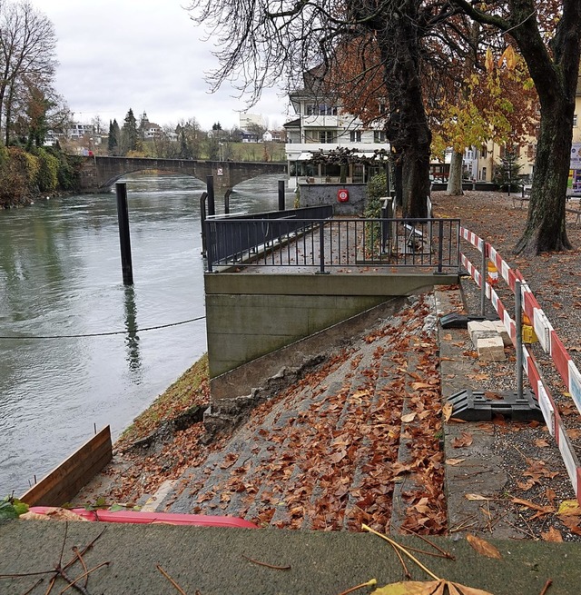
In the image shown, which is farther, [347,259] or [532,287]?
[347,259]

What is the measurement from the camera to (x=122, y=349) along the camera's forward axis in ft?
51.5

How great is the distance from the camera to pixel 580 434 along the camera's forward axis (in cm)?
411

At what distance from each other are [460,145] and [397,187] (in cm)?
436

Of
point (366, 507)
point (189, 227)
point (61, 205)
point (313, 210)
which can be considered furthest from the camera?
point (61, 205)

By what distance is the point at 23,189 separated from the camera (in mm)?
57812

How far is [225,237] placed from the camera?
981 centimetres

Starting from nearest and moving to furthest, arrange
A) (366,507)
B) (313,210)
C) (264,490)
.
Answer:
(366,507) → (264,490) → (313,210)

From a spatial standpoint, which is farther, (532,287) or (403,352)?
(532,287)

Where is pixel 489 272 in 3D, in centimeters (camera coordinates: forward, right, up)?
(690, 221, 28)

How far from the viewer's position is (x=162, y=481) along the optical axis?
7770mm

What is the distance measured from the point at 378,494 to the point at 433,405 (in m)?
1.33

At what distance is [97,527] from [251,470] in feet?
9.69

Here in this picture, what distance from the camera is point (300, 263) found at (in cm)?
1091

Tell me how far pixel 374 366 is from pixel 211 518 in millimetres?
4203

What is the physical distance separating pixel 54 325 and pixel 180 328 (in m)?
3.63

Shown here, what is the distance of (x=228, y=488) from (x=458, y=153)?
29347 millimetres

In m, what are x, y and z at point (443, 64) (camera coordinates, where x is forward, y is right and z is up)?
(17.45, 4.28, 6.51)

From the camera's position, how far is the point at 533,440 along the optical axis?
4215 mm

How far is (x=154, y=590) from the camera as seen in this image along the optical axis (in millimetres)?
2688

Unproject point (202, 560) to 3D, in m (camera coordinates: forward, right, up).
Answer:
(2.88, -0.40, -1.21)

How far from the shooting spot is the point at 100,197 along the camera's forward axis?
70125 millimetres

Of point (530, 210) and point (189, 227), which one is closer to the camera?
point (530, 210)
